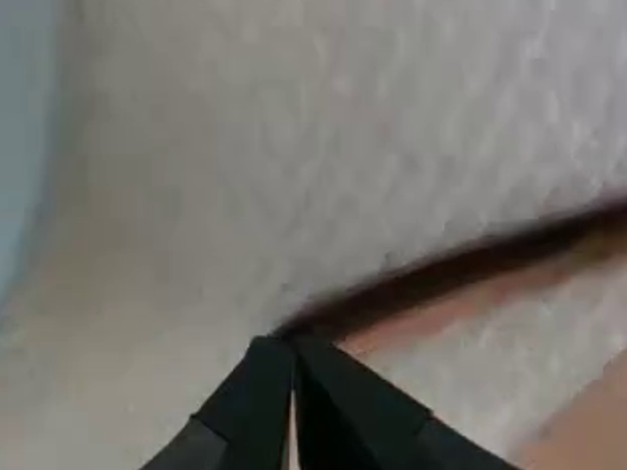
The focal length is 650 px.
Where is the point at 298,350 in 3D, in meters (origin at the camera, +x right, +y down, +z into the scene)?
(-0.002, 0.017, 0.099)

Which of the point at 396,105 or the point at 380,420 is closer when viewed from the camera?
the point at 380,420

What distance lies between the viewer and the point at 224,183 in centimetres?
11.0

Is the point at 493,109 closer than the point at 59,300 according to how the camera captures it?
Yes

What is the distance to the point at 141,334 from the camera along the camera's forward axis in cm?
12.4

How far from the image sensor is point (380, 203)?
108mm

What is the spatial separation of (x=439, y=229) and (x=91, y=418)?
0.083 m

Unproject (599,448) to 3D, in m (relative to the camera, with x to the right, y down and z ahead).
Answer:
(0.051, 0.038, 0.120)

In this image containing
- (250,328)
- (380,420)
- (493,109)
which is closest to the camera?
(380,420)

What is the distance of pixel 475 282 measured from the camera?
11.1 centimetres

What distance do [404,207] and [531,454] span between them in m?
0.053

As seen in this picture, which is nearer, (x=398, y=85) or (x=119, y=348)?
(x=398, y=85)

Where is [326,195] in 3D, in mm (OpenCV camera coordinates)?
(2, -6, 108)

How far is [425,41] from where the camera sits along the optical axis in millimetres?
98

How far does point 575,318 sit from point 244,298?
0.056 m

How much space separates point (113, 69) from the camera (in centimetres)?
10.5

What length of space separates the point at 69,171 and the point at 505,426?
3.56 inches

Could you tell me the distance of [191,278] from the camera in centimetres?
11.8

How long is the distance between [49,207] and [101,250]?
0.040 feet

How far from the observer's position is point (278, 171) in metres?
0.108

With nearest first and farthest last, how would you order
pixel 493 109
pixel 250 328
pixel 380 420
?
pixel 380 420 < pixel 493 109 < pixel 250 328

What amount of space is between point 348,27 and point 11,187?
67 mm

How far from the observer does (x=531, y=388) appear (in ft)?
0.384
